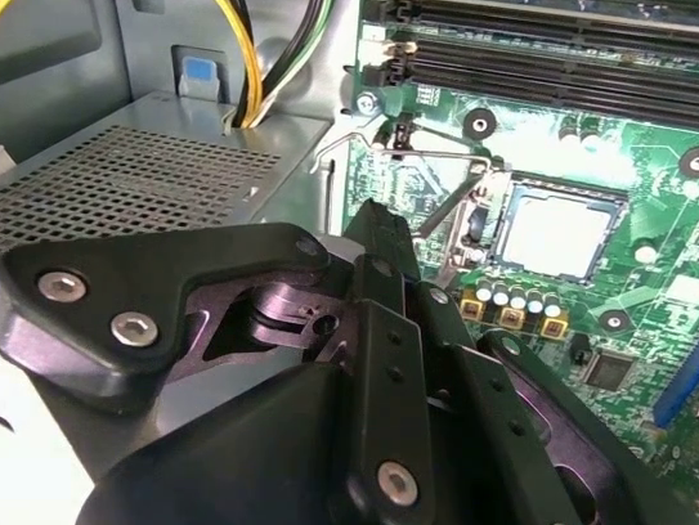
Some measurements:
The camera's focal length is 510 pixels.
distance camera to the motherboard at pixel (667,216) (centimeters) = 19.0
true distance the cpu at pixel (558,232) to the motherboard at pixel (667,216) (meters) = 0.038
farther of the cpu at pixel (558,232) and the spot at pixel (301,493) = cpu at pixel (558,232)
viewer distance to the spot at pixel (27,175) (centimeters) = 16.0
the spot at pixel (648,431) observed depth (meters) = 0.251
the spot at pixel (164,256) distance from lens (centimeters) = 8.6
